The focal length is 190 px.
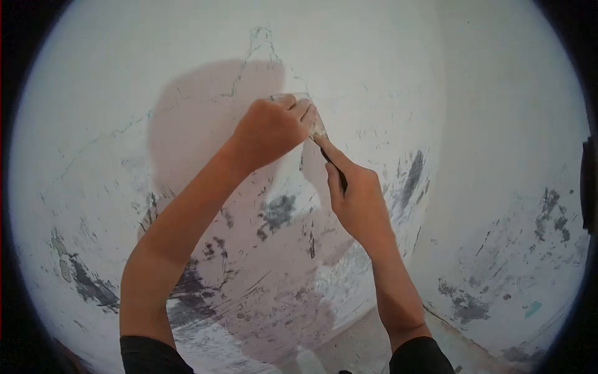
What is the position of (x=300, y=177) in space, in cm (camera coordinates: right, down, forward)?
(-0.7, -1.5, 38.5)

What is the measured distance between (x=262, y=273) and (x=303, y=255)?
11.9 cm

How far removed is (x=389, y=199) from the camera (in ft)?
2.029

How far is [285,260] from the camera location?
1.501 ft

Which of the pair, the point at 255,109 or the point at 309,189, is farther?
the point at 309,189

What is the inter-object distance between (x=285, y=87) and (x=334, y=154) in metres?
0.150

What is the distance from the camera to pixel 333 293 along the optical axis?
2.231 ft

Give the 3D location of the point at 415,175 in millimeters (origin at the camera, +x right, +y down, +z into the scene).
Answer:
(457, -39, 685)

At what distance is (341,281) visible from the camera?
666 mm

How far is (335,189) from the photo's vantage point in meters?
0.246

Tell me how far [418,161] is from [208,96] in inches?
29.04

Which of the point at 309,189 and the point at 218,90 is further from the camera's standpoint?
the point at 309,189

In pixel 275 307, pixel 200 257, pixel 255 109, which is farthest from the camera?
pixel 275 307

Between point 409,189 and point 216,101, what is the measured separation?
2.373ft

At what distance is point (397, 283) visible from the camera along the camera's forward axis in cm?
22.4

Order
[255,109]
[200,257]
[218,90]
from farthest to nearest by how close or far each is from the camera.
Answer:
1. [200,257]
2. [218,90]
3. [255,109]

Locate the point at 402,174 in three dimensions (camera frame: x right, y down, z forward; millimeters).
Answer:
(354, -37, 618)

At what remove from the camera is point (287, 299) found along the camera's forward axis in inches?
21.15

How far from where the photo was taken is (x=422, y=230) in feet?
3.302

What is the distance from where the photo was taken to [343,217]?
0.240 m

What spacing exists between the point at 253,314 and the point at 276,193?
1.342 feet

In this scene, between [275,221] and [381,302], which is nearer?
[381,302]

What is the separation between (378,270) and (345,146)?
0.277 metres
